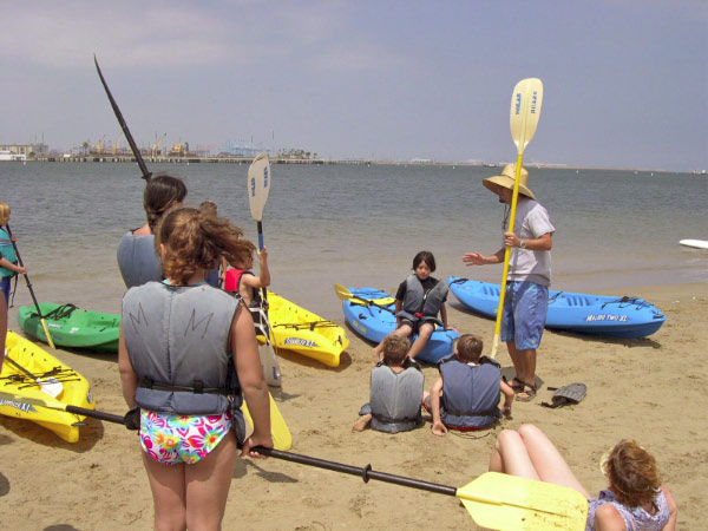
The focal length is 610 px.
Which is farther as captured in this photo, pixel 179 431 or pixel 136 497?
pixel 136 497

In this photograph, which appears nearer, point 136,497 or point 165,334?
point 165,334

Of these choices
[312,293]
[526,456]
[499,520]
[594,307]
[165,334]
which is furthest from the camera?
[312,293]

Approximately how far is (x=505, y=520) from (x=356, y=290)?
6358 millimetres

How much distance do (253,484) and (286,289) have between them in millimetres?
7064

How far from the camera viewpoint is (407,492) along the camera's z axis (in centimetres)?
372

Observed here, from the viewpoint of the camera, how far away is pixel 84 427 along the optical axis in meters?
4.52

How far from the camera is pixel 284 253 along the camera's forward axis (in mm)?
14961

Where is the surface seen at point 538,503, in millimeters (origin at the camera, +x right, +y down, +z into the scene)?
(755, 972, 2506)

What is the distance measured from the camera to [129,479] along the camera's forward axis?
3877 mm

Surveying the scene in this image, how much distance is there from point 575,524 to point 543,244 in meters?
2.93

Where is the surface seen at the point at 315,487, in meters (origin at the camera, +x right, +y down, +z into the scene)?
(-0.24, 1.37, 3.76)

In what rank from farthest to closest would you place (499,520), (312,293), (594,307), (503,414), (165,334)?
1. (312,293)
2. (594,307)
3. (503,414)
4. (499,520)
5. (165,334)

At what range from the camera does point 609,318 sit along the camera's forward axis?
7207 mm

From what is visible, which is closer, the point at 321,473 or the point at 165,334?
the point at 165,334

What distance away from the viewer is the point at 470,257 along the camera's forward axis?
211 inches

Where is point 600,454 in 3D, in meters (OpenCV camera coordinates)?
(1.70, 1.31, 4.23)

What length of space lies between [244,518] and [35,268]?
10.7m

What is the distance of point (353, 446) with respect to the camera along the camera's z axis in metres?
4.35

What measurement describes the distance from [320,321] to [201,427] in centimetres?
493

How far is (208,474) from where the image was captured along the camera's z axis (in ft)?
6.70

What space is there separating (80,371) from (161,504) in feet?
14.9

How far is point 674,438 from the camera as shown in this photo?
446 centimetres
